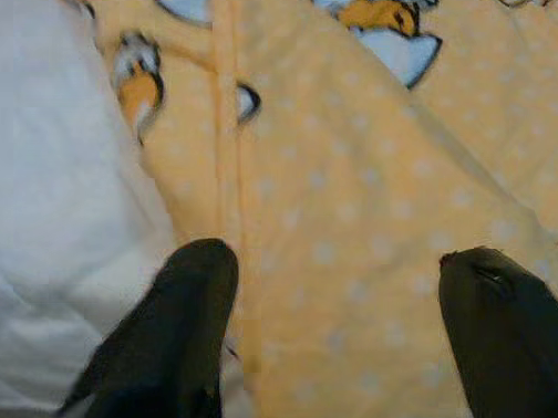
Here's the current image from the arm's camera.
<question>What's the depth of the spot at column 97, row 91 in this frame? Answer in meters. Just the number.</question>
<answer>0.454</answer>
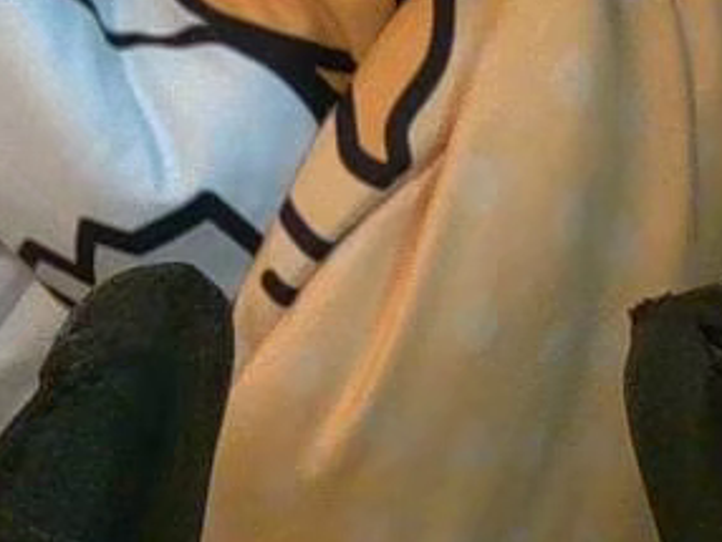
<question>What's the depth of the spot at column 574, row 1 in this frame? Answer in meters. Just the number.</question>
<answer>0.233</answer>
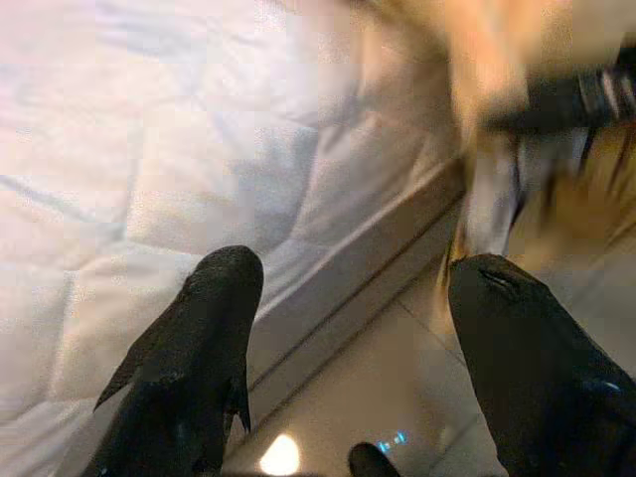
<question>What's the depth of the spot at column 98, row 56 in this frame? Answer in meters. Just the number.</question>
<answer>0.296</answer>
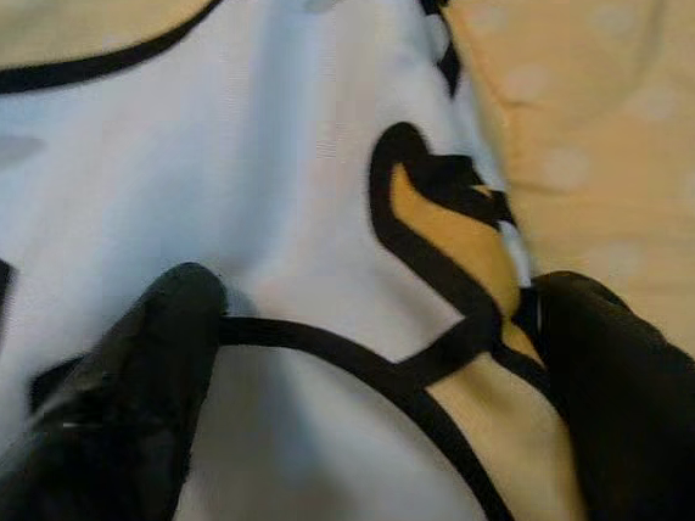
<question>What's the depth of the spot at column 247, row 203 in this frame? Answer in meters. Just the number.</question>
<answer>0.104</answer>
